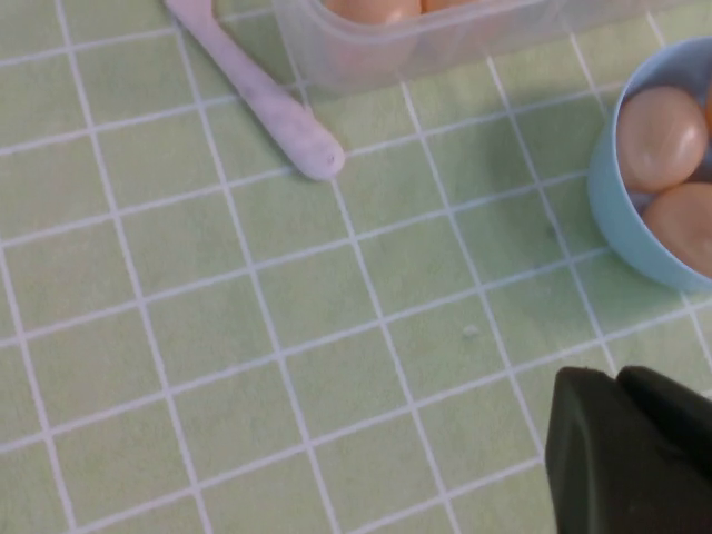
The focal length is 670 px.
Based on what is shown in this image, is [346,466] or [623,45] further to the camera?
[623,45]

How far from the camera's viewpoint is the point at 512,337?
0.309 metres

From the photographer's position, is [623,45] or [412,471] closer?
[412,471]

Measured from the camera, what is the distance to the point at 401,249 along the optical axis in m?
0.312

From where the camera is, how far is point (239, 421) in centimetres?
28.6

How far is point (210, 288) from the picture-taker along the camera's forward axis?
0.297m

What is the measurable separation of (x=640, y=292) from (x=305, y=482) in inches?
7.02

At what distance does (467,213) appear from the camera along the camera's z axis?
0.320 meters

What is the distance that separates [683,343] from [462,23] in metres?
0.179

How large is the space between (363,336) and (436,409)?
4.5 centimetres

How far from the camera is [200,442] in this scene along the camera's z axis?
28.2 cm

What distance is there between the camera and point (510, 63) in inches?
13.46

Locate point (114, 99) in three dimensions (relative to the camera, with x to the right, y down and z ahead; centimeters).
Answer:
(-11.1, -8.0, 31.1)

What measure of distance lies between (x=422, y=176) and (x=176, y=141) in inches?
4.52

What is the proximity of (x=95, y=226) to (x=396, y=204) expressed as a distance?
0.442 feet

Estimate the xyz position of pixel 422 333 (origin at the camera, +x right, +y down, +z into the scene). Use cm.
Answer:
(2.9, 2.7, 30.5)

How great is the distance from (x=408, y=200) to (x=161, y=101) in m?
0.123

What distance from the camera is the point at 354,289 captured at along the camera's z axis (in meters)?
0.305

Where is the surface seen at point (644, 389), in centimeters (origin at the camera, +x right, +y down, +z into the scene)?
(4.3, 1.7, 10.2)

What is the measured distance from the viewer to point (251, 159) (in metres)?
0.313
